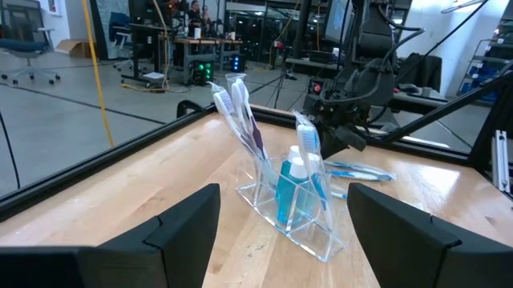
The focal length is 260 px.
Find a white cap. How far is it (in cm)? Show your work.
Pixel: (298, 171)
Edge pixels: (298, 157), (298, 178)
Apparent span = 178 - 157 = 21 px
Real span ~ 2.8 cm
Depth = focal length * real span / apparent span = 260 * 2.8 / 21 = 34.7 cm
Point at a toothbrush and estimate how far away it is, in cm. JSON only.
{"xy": [307, 132], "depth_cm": 27.8}
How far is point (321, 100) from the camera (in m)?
0.456
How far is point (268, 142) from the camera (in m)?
0.608
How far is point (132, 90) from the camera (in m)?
3.338
